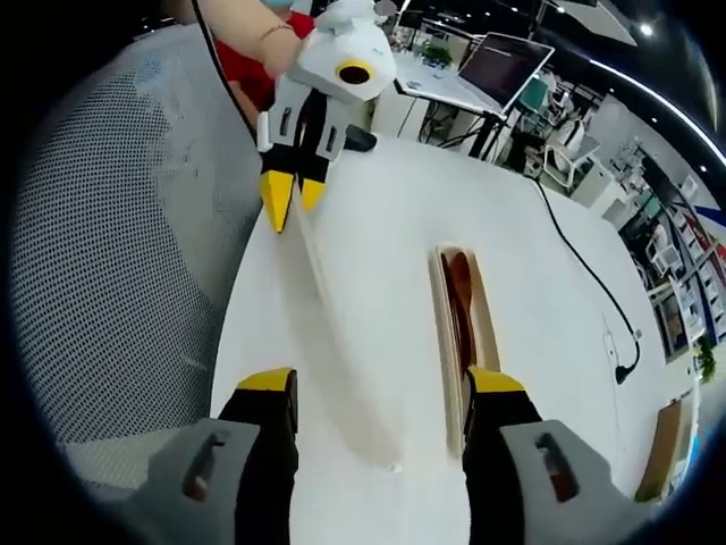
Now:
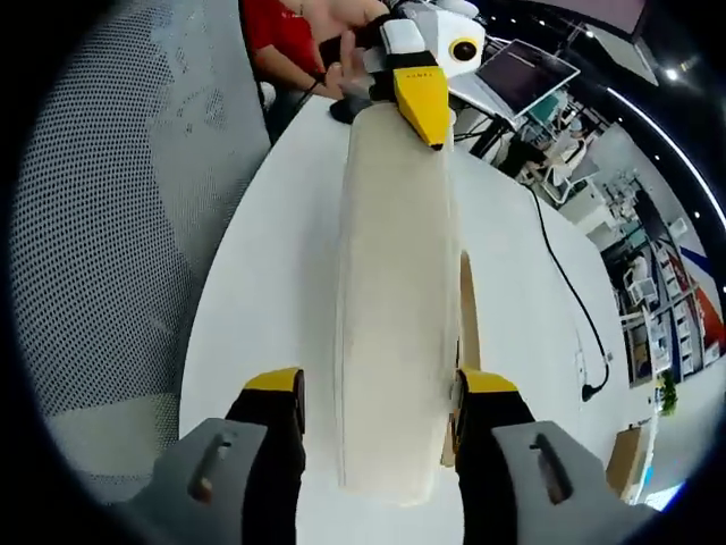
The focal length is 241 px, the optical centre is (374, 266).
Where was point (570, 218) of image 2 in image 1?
[583, 203]
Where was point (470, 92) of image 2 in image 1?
[456, 95]
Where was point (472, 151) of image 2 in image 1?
[471, 153]
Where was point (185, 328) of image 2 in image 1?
[211, 356]
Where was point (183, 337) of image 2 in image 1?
[209, 364]
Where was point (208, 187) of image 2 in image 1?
[219, 226]
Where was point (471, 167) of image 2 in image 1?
[471, 170]
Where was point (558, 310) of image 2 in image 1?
[580, 296]
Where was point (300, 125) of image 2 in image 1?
hidden
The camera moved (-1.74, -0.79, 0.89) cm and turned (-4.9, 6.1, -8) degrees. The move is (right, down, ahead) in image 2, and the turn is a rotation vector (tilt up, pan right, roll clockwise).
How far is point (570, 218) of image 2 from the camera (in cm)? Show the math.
Same point in image 1: (583, 203)
Lens distortion: too large to triangulate
Depth by eye ≈ 266.1 cm
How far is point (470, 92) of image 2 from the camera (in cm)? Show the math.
Same point in image 1: (456, 95)
Lens distortion: too large to triangulate
Depth by eye ≈ 42.7 cm
